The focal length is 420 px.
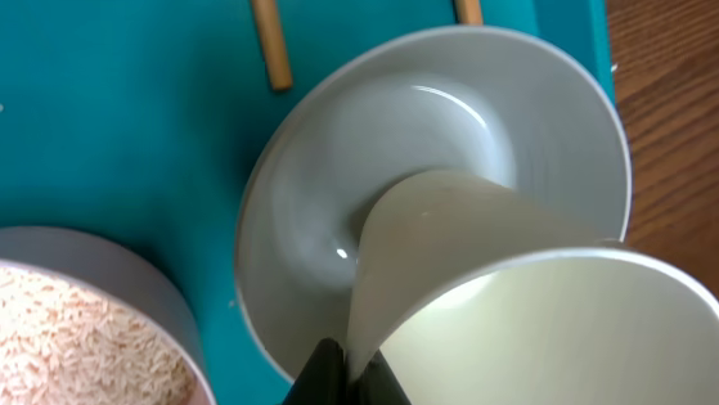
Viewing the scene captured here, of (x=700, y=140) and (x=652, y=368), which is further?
(x=700, y=140)

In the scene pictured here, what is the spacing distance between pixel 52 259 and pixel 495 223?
0.11 metres

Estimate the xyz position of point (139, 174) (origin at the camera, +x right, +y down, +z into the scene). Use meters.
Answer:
(-0.074, -0.009, 0.138)

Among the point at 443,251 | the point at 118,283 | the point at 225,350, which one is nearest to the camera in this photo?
the point at 443,251

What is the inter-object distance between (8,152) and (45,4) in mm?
46

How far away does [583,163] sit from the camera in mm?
134

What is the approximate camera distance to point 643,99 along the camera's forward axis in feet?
0.59

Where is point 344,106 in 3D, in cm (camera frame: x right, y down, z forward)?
(-0.5, -3.1, 13.7)

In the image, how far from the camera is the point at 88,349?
0.14 metres

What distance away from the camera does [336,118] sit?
0.452ft

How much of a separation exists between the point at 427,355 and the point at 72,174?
0.425 ft

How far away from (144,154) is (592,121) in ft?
0.46

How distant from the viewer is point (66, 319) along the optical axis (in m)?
0.13

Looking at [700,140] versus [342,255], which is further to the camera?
[700,140]

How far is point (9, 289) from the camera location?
12.8cm

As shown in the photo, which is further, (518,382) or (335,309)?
(335,309)

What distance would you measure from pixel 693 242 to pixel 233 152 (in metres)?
0.23

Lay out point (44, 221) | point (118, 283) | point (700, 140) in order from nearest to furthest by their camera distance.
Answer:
point (118, 283), point (44, 221), point (700, 140)

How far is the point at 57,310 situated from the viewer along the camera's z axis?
0.13 meters

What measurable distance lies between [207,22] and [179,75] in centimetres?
1.9

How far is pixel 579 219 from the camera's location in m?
0.14

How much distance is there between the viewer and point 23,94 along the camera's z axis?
123 millimetres

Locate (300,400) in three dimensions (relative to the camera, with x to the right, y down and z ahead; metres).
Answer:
(-0.009, 0.031, 0.065)
